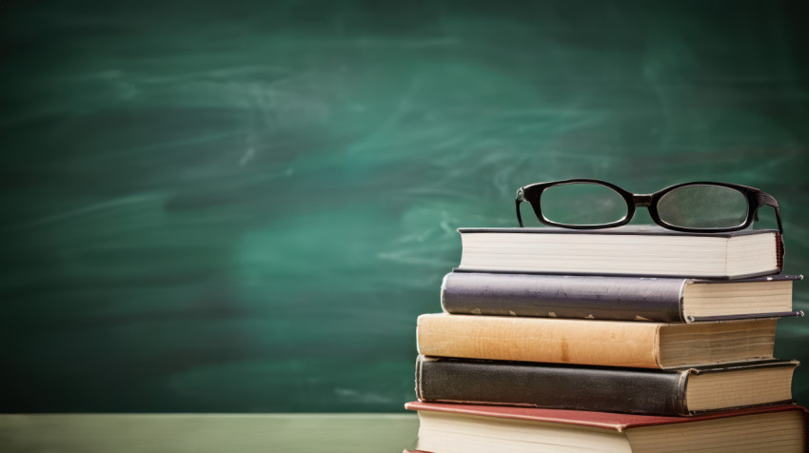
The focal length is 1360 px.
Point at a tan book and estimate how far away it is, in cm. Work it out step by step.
Location: (594, 342)
Edge pixels: (417, 333), (774, 342)
Size in the image = sqrt((774 - 417)**2 + (342 - 333)**2) = 357 px
Actual size ~ 18.8 cm
Depth = focal length * actual size / size in the image = 1360 * 18.8 / 357 = 71.6 cm
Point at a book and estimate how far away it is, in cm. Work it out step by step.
Location: (604, 384)
Edge pixels: (416, 382), (790, 387)
Size in the image = sqrt((790 - 416)**2 + (387 - 382)**2) = 374 px
Actual size ~ 19.7 cm
Depth = focal length * actual size / size in the image = 1360 * 19.7 / 374 = 71.6 cm
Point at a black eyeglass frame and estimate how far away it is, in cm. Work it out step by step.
Location: (650, 204)
Edge pixels: (515, 202), (779, 209)
Size in the image = sqrt((779 - 515)**2 + (209 - 202)**2) = 264 px
Actual size ~ 14.2 cm
Depth = focal length * actual size / size in the image = 1360 * 14.2 / 264 = 73.2 cm
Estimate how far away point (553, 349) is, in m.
0.715
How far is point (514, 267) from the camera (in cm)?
74.1
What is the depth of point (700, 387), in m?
0.694
